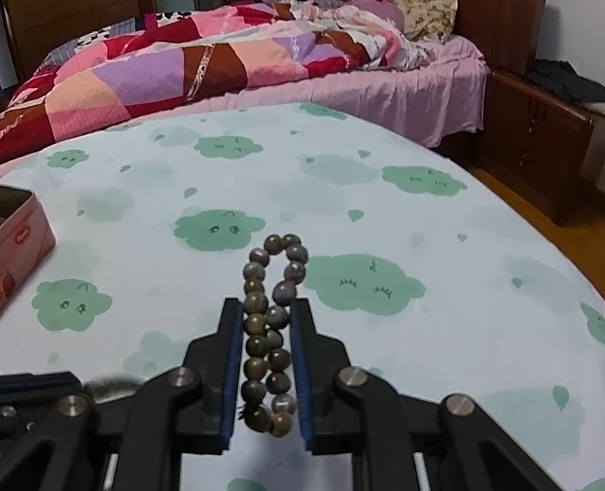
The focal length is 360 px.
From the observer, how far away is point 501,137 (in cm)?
127.0

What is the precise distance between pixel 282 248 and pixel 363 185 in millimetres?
149

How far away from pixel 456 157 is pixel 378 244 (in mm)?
1421

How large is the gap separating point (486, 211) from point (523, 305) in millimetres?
88

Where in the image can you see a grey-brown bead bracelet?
(272,288)

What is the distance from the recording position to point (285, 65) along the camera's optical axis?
963mm

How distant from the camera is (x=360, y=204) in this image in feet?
0.84

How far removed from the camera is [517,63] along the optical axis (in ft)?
3.80

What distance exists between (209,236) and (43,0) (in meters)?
3.34

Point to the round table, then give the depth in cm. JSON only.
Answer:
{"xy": [446, 346], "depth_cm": 16.6}

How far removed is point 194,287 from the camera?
0.669 feet

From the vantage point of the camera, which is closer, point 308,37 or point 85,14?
point 308,37

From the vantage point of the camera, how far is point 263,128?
13.88 inches

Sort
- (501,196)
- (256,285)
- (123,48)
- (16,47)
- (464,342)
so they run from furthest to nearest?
(16,47)
(501,196)
(123,48)
(464,342)
(256,285)

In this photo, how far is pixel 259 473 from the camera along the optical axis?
12.5 cm

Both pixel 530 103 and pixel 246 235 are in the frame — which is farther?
pixel 530 103

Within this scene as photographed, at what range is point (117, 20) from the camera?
234.6 centimetres

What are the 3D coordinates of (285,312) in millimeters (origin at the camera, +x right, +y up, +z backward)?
(-6, -24, -123)

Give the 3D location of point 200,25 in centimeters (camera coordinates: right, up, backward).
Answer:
(-34.3, 77.5, -103.9)

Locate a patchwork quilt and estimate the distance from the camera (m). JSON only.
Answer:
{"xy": [214, 57], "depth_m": 0.876}

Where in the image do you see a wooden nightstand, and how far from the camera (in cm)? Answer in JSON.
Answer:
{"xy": [544, 138], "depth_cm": 108.6}
